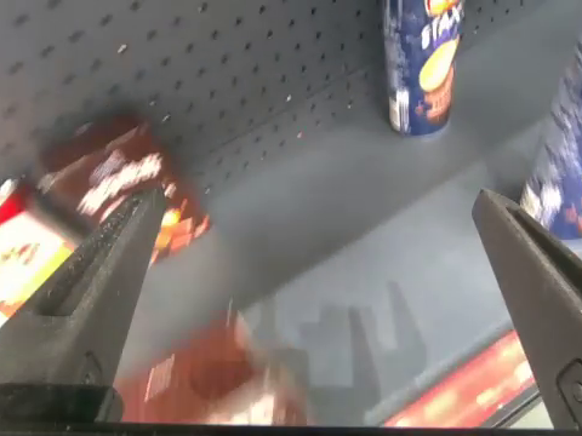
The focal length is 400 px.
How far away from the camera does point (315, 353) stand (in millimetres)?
329

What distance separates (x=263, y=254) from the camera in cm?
39.7

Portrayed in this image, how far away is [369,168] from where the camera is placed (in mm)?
431

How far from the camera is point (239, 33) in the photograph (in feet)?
1.174

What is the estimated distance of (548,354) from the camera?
0.290ft

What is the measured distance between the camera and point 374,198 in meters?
0.408

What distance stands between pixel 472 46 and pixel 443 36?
0.190m

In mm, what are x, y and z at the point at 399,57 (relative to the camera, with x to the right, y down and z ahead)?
(100, -148, 367)

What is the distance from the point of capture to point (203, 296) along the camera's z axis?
385 mm

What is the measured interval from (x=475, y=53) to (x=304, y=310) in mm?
391

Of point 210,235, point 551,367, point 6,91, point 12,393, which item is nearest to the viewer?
point 12,393

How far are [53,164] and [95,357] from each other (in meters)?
0.287

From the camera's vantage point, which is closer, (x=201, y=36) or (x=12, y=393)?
(x=12, y=393)

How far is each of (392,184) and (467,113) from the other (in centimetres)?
13.0

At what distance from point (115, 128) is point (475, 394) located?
35.2 cm

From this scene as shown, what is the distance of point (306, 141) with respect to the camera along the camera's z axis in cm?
47.5

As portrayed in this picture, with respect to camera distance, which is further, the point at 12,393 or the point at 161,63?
the point at 161,63

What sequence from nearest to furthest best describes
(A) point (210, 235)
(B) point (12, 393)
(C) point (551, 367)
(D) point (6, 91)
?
(B) point (12, 393) → (C) point (551, 367) → (D) point (6, 91) → (A) point (210, 235)

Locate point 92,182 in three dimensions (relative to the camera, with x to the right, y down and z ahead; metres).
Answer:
(-0.163, -0.029, 0.324)

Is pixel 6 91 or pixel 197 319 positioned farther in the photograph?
pixel 197 319

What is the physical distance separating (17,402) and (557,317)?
10.3 cm

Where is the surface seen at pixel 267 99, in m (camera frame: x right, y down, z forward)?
(-0.025, -0.124, 0.416)

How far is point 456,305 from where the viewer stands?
0.328m
